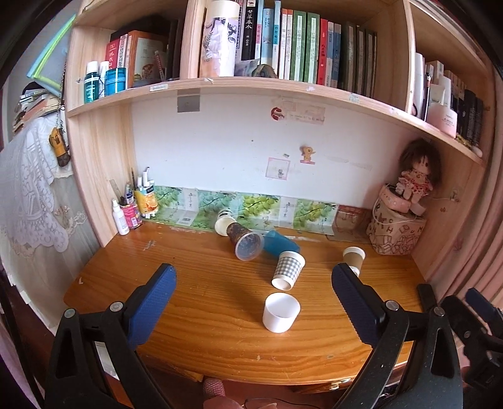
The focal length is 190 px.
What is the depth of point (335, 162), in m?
0.582
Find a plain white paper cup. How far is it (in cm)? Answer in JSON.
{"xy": [282, 308], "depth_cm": 33.0}
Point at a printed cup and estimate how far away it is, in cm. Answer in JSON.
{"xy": [290, 263], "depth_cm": 46.2}
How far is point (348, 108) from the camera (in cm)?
48.2
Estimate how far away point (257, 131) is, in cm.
56.5
